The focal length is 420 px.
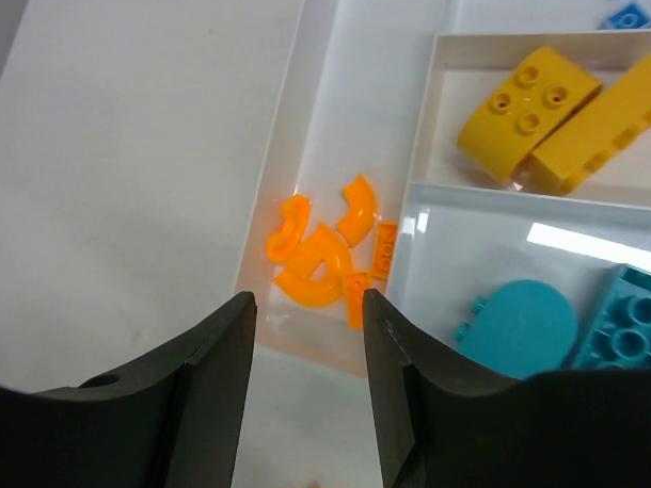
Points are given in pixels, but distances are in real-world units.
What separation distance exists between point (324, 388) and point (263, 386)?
0.04 meters

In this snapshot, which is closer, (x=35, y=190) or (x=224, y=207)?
(x=224, y=207)

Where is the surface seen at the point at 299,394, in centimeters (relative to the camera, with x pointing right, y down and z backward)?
(-1.6, 9.3, -25.8)

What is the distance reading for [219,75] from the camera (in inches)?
12.39

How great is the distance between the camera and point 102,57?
0.37 meters

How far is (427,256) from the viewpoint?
23.6cm

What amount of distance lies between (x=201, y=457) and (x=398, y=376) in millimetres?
43

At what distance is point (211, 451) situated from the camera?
0.09 m

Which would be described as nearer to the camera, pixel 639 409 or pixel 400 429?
pixel 639 409

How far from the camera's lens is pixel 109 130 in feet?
1.15

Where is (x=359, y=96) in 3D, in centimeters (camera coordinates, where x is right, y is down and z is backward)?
(2.1, -9.3, -26.7)

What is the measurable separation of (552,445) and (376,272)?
0.20m

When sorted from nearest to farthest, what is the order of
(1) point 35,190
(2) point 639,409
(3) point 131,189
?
(2) point 639,409 < (3) point 131,189 < (1) point 35,190

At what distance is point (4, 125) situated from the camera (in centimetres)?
40.8

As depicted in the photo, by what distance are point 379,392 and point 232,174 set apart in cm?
22.2

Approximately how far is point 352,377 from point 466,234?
105 millimetres

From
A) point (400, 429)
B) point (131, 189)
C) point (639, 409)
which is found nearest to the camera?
point (639, 409)

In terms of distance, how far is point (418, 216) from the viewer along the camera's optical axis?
240mm

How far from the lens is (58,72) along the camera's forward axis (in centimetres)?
38.8

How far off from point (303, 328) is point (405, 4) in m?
0.21

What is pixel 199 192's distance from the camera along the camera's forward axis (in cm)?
30.7

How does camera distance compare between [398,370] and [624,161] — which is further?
[624,161]

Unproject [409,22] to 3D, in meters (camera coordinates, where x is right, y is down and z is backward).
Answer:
(0.052, -0.137, -0.260)
